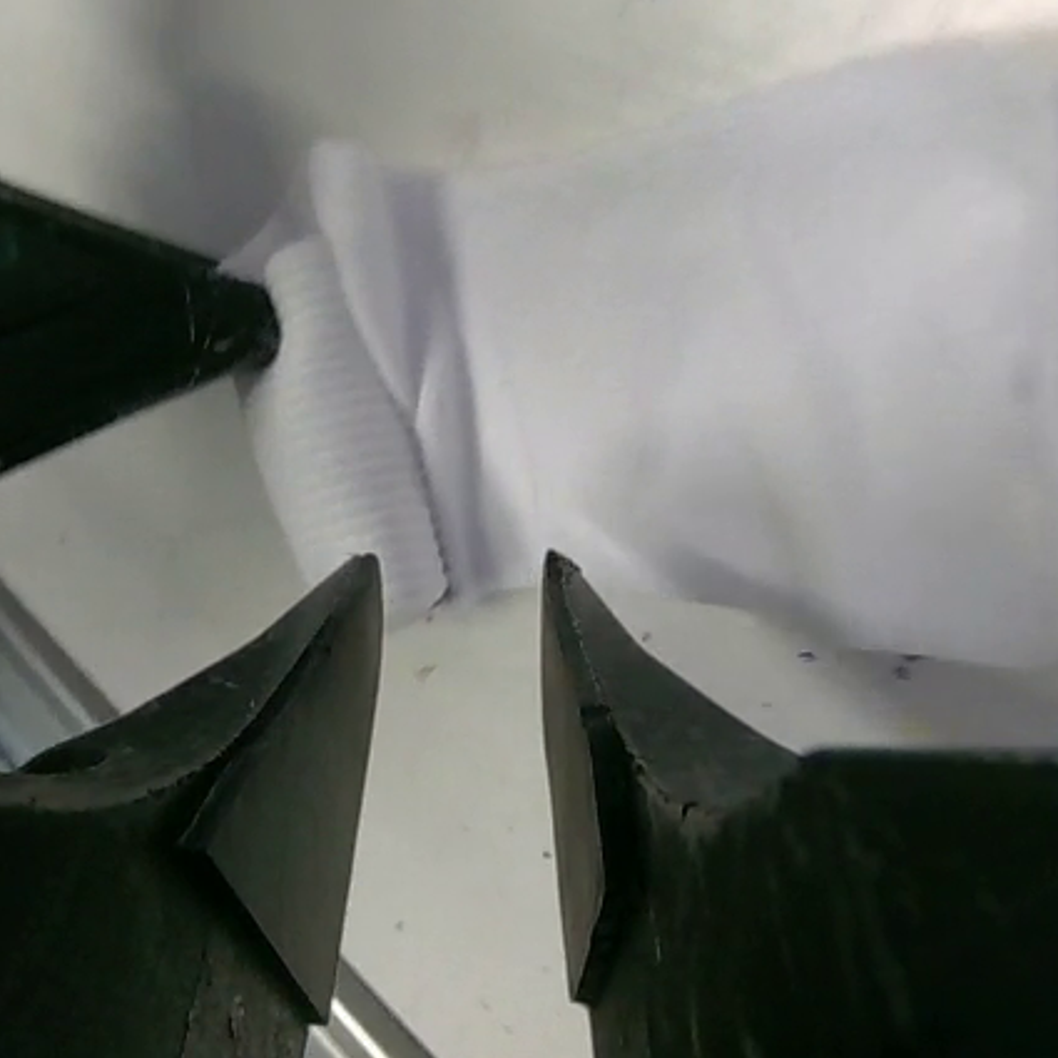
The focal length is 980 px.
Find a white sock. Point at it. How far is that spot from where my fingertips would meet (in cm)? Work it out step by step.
Where the fingertips would meet: pixel (458, 584), depth ≈ 14.9 cm
White sock: pixel (884, 349), depth ≈ 13.7 cm
Ahead = object depth - fingertip depth = 13.7 - 14.9 = -1.2 cm
Right of the fingertips ≈ 6.0 cm
Down from the fingertips ≈ -3.4 cm
Straight-line distance = √(ahead² + right² + down²) = √((-1.2)² + 6.0² + (-3.4)²) = 7.0 cm
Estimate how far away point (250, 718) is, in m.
0.086
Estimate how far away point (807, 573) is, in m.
0.153
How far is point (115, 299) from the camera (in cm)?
17.4
